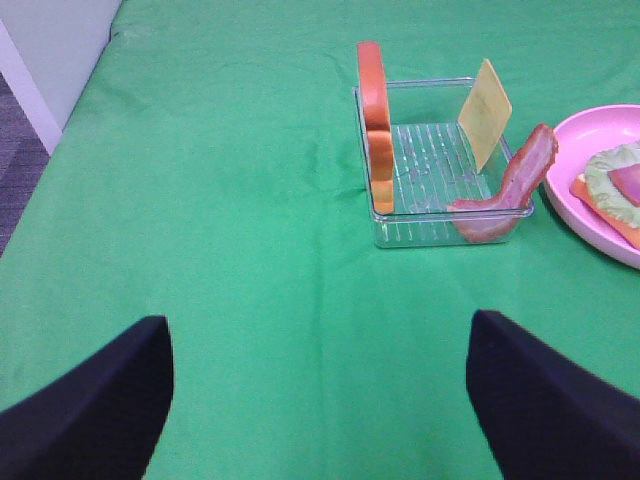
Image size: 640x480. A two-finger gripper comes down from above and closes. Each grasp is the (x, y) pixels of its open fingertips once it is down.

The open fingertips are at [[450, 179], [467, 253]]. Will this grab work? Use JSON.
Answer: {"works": true}

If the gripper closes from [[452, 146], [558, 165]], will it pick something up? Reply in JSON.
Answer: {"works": true}

